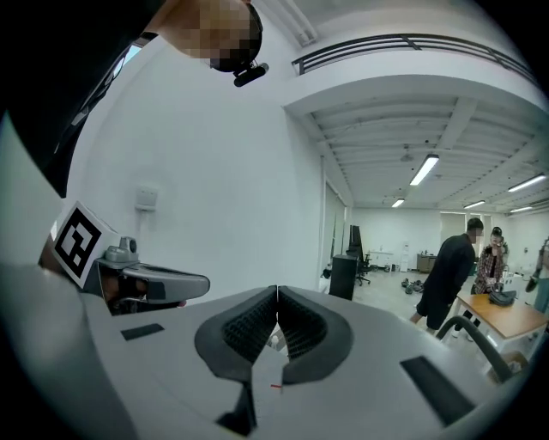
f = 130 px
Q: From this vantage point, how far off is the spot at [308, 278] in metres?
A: ~1.66 meters
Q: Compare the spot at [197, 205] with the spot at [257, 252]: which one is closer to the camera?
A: the spot at [197, 205]
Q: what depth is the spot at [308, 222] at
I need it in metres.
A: ~1.55 meters
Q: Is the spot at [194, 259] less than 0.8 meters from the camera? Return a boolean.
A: true
